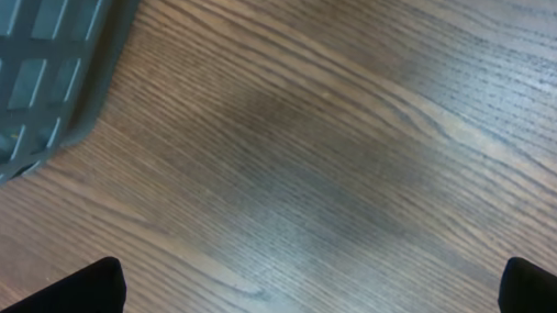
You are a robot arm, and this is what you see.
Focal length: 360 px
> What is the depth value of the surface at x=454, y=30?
18.2 cm
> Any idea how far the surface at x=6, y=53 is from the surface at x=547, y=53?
24.9 cm
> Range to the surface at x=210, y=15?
21.9 cm
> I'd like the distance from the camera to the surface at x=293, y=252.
23.4 cm
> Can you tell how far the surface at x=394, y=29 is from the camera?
19.0 cm
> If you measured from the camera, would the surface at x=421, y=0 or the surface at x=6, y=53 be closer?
the surface at x=6, y=53
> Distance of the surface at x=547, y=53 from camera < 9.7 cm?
no
